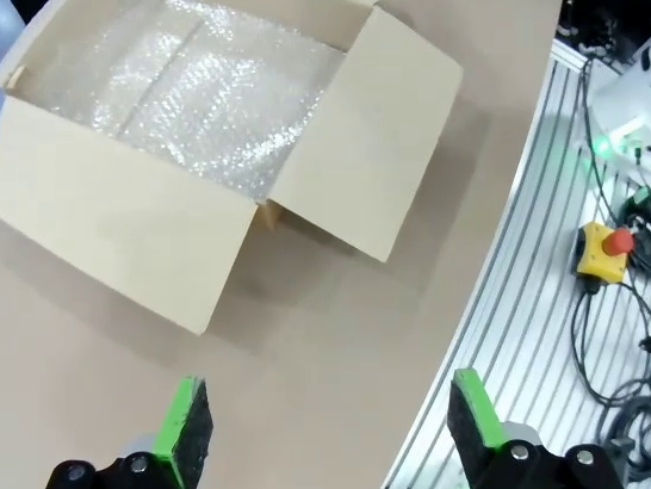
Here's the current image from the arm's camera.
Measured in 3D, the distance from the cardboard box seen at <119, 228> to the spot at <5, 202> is 16.4 centimetres.
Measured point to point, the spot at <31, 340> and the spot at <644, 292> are 97.4 centimetres apart.
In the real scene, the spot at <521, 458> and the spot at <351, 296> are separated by 35.5 centimetres, point to point.
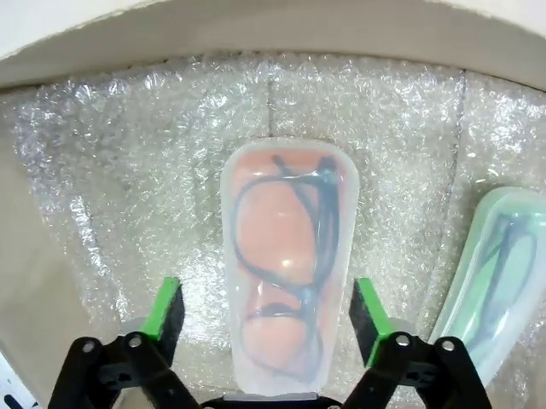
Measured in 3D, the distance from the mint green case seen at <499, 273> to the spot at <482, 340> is 4.8 centimetres.
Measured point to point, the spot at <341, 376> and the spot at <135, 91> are 23.4 centimetres apart.
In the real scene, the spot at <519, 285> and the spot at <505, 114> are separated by 9.5 centimetres, point to point.
